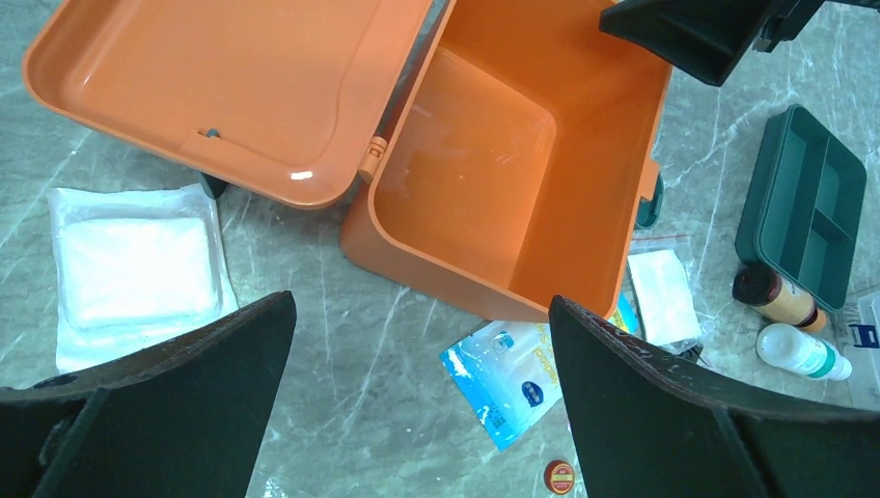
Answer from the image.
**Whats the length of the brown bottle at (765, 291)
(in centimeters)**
11.0 centimeters.

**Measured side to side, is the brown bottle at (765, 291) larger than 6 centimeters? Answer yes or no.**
No.

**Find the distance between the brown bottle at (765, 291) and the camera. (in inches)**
17.7 inches.

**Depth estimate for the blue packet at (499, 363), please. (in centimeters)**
36.0 centimeters.

